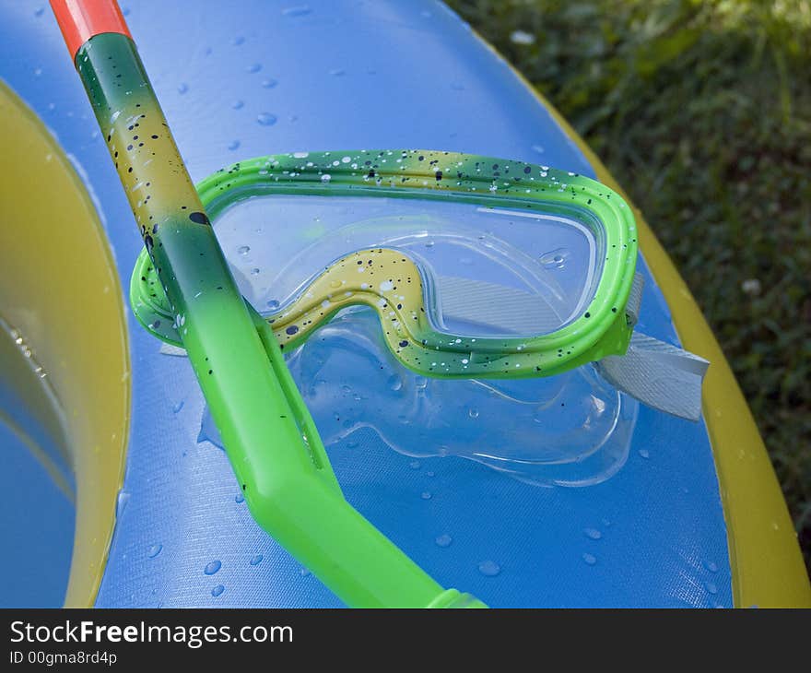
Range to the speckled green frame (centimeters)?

43.6cm

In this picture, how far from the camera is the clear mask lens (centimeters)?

47.3cm

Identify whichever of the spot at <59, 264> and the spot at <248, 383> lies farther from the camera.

the spot at <59, 264>

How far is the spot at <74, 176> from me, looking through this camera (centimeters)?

54.0cm

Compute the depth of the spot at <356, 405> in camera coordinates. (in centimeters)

45.4cm

